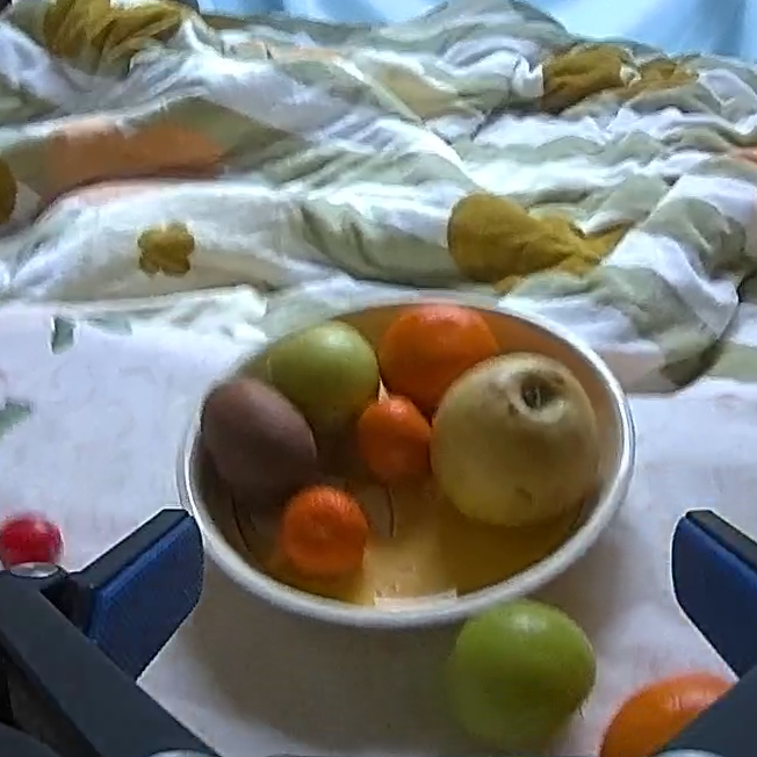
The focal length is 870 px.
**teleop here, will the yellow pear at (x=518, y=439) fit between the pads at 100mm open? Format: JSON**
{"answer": true}

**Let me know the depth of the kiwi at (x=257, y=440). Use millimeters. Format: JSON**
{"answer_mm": 351}

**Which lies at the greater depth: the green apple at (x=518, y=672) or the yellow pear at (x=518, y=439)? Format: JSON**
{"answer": "yellow pear"}

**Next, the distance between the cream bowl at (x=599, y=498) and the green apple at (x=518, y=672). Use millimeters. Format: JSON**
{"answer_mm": 94}

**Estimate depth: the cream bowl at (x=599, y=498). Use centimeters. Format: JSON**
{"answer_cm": 34.0}

